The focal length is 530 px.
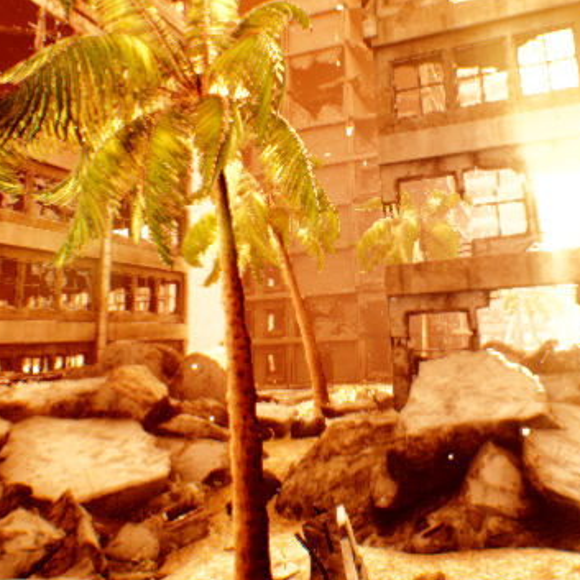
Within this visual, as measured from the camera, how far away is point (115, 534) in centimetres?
914

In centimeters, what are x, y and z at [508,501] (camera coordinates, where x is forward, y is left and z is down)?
(673, -280, 264)

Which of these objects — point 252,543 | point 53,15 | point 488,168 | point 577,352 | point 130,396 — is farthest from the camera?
point 53,15

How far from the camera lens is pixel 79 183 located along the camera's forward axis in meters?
10.4

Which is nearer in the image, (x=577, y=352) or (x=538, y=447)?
(x=538, y=447)

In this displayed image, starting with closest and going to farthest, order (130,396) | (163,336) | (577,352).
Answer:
(577,352) → (130,396) → (163,336)

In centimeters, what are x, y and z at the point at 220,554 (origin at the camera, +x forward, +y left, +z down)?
(867, 92, 382)

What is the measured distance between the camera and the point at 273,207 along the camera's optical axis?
21469 millimetres

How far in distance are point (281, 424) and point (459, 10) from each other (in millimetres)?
11071

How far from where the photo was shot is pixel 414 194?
44.5m

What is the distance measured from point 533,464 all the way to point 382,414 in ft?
29.0

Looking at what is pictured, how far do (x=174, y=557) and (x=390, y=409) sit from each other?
9.05 metres

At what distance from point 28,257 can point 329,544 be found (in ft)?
55.4

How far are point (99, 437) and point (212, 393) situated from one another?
5368mm

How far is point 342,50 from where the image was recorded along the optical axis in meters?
37.8

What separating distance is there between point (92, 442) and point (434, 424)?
747 cm

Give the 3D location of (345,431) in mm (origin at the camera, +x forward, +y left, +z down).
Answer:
(10536, -1161, 2636)

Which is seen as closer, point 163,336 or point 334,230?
point 334,230

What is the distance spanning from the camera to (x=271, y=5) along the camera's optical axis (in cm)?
905

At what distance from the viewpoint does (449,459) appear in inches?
301

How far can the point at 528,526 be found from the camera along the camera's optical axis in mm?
6476

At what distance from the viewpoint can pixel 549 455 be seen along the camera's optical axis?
22.1ft

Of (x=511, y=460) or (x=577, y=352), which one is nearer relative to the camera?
(x=511, y=460)
